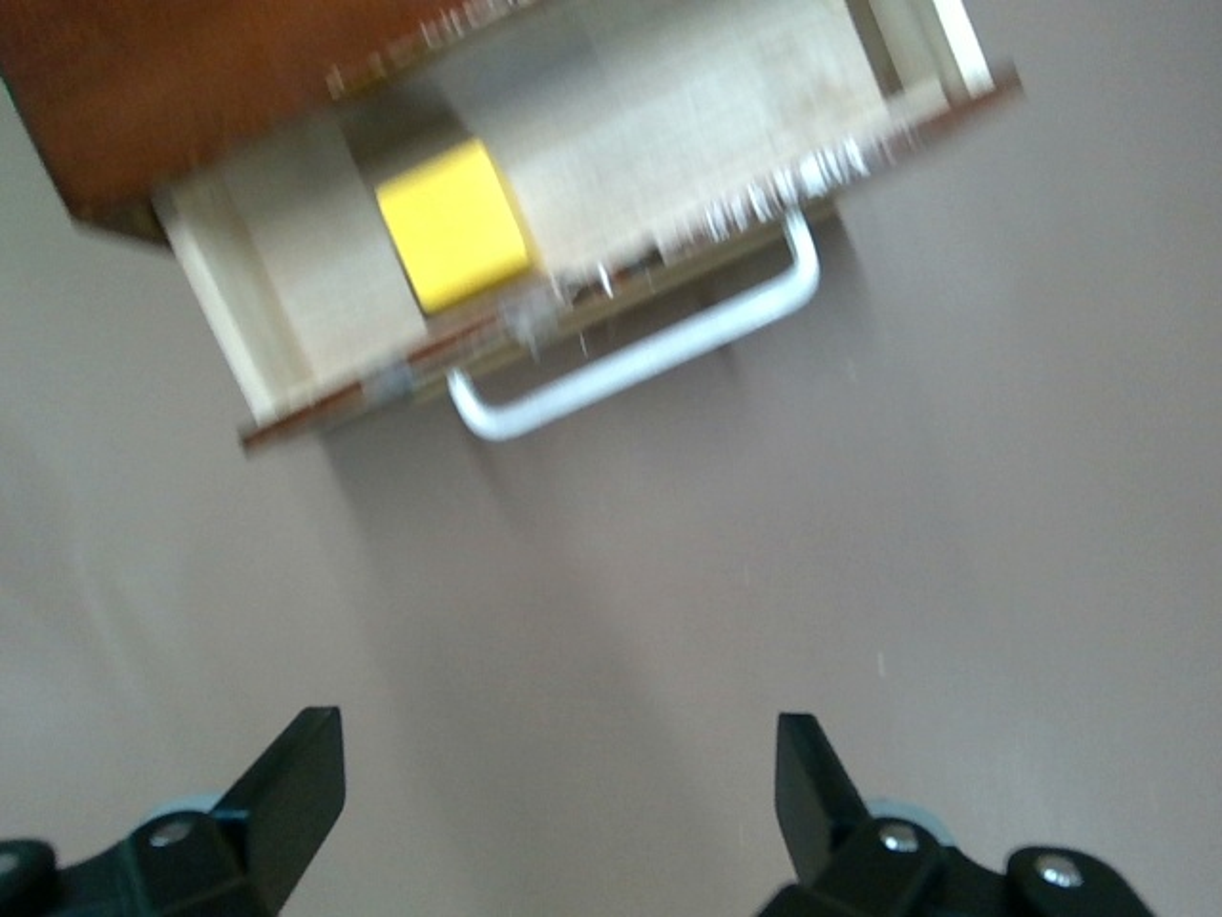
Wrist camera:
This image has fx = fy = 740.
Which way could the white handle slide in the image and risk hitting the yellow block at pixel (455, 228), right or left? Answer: left
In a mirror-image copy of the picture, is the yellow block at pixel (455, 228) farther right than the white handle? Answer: yes
